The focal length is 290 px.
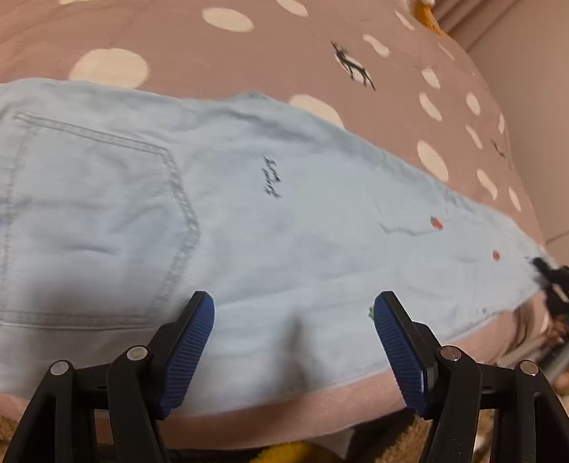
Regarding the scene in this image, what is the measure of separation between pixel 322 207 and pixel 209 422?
0.500 feet

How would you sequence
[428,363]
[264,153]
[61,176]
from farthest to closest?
[264,153]
[61,176]
[428,363]

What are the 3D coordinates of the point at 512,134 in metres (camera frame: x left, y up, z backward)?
(-1.059, 0.444, -0.989)

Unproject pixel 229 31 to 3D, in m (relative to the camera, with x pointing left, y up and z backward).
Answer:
(0.064, 0.220, -0.263)

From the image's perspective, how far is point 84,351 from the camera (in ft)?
0.319

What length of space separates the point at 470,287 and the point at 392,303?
216 millimetres

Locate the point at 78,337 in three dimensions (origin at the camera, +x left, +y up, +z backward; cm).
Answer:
(9.1, -4.7, -9.8)

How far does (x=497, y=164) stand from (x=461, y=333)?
57.3 cm

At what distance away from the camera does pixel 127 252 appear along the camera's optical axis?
123 millimetres

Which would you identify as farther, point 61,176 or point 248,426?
point 248,426

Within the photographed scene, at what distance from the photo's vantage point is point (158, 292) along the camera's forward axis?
12.6 centimetres

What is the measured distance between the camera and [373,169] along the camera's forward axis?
0.805 ft

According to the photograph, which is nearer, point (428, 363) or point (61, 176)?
point (428, 363)

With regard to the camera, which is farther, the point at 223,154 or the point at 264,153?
the point at 264,153

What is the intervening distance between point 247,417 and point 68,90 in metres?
0.202

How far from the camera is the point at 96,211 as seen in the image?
0.117 metres

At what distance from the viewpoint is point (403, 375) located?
81mm

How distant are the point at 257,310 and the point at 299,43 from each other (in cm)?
33.7

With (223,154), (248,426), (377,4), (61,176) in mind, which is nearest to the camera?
(61,176)

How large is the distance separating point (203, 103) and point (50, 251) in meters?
0.127

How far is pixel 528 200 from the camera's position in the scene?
0.608 meters

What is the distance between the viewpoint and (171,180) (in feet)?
0.474

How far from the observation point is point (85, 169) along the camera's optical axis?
0.116 metres
